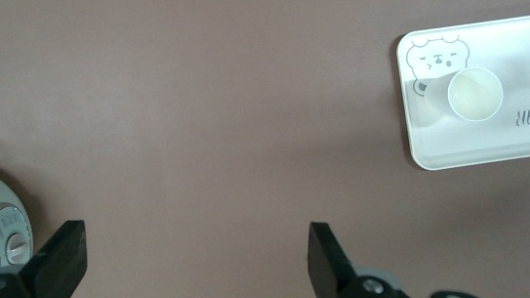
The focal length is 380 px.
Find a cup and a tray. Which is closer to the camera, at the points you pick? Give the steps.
Cup: pixel (468, 94), depth ≈ 53.2 cm
Tray: pixel (444, 141), depth ≈ 60.0 cm
Compare the depths: 53.2 < 60.0
Closer to the camera: cup
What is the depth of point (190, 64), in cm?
60.7
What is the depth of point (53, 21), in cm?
60.8
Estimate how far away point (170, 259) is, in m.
0.599
